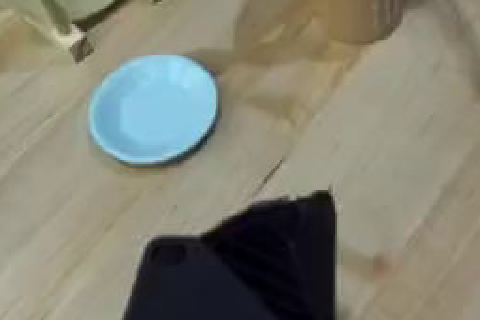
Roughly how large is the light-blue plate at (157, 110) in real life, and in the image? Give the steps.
Real span ≈ 8.1 cm
Edges: (89, 110), (219, 110)
Span in pixels = 219 - 89 = 130 px
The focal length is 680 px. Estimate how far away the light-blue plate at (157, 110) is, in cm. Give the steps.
Distance from the camera = focal length × real span / span in pixels = 680 × 8.1 / 130 = 42.4 cm
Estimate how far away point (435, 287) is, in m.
0.37
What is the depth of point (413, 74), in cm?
43.9
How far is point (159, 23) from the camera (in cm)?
46.9
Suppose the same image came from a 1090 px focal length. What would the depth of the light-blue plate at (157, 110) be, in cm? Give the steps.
Distance from the camera = focal length × real span / span in pixels = 1090 × 8.1 / 130 = 67.9 cm
